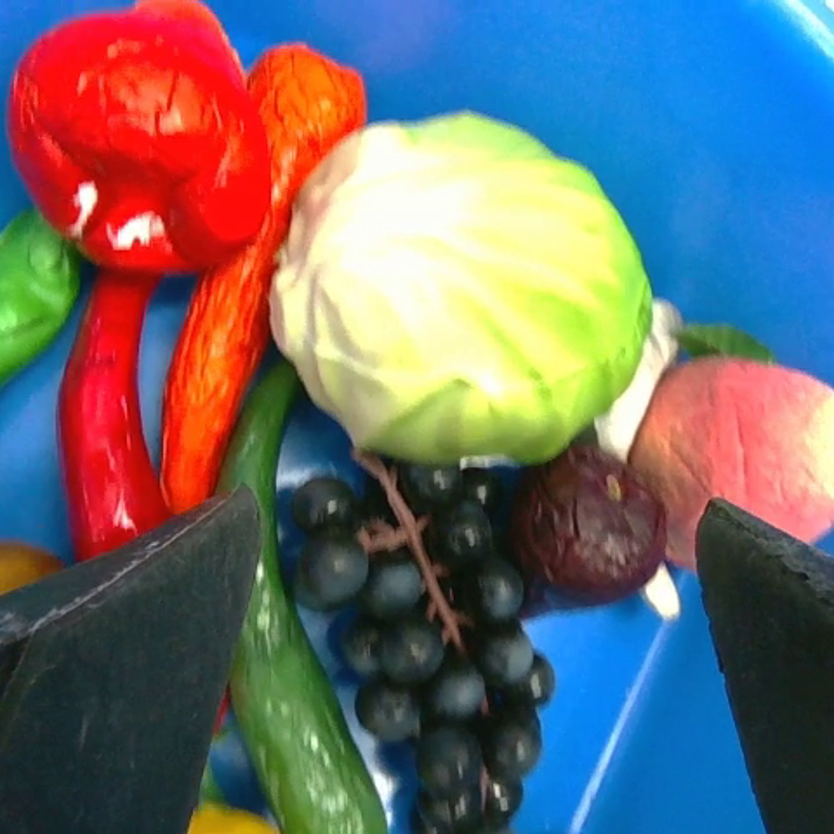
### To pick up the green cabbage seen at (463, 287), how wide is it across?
That'd be about 9.1 cm.

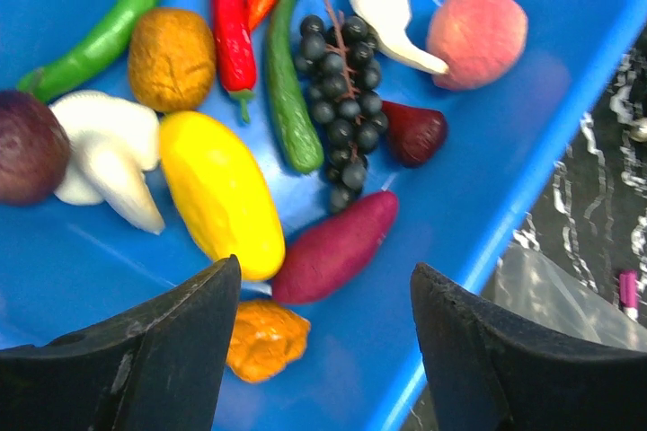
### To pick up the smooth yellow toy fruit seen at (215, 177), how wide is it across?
That'd be about 5.8 cm.

